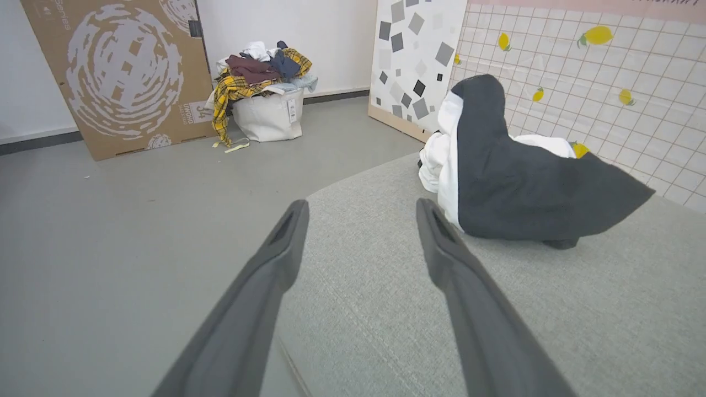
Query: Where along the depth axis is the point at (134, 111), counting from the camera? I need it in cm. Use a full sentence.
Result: The point at (134, 111) appears at a camera distance of 115.6 centimeters.
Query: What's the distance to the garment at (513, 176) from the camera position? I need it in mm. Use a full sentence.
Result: Along the camera's viewing axis, the garment at (513, 176) is 225 millimeters out.
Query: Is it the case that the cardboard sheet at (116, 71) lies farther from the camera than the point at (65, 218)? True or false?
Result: true
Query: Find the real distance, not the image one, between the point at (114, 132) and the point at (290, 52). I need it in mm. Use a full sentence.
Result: Between the point at (114, 132) and the point at (290, 52), the distance is 846 millimeters.
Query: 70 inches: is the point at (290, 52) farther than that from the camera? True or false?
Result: false
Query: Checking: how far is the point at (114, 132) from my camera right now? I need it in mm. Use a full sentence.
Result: From the lens, the point at (114, 132) is about 1156 millimeters away.
